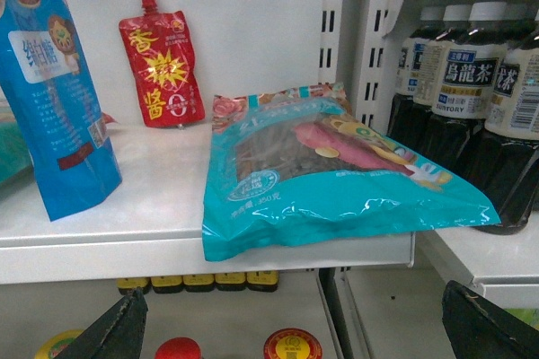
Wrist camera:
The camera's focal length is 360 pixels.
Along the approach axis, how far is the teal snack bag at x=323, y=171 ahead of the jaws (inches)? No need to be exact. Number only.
7

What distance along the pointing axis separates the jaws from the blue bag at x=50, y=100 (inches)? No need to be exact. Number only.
8

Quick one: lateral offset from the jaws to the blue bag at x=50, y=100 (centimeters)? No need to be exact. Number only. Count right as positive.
-16

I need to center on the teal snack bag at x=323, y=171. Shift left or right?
right

